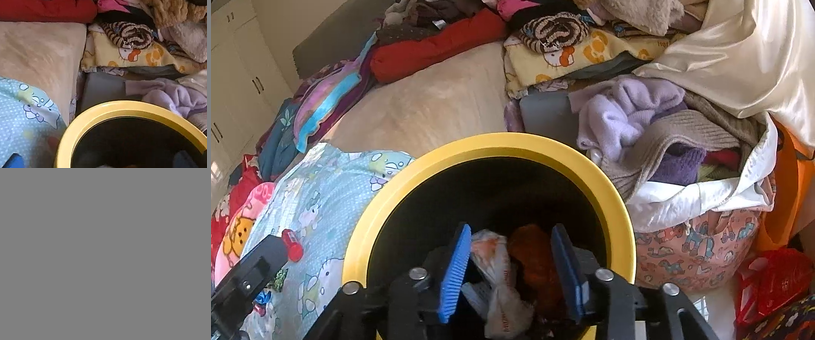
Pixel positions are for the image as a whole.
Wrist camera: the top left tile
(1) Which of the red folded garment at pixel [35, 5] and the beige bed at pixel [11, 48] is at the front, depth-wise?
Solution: The beige bed.
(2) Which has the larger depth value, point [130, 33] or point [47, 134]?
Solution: Point [130, 33].
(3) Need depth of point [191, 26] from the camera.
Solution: 753 millimetres.
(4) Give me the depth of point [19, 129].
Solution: 251 millimetres.
